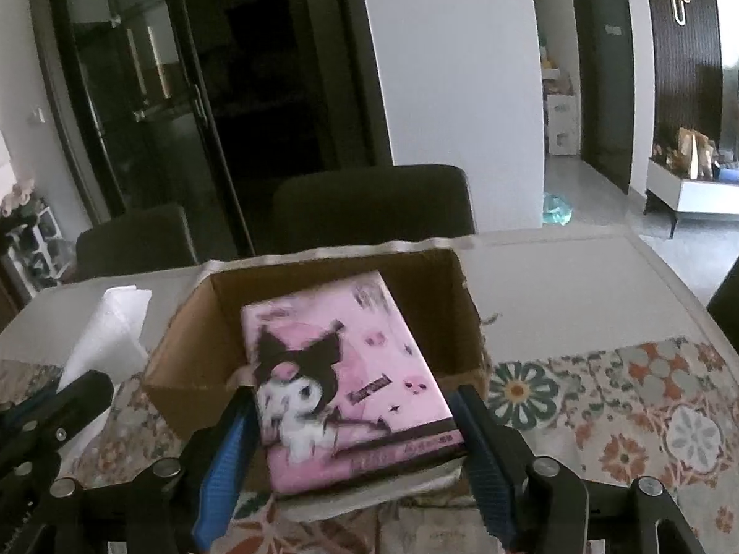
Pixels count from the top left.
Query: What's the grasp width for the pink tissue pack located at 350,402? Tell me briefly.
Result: Maybe 5.0 cm.
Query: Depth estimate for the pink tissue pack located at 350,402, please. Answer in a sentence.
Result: It's roughly 10.1 cm from the lens.
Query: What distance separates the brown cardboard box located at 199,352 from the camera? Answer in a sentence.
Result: Its depth is about 31.8 cm.
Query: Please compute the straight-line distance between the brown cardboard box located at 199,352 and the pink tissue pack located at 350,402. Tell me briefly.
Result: 25.8 cm
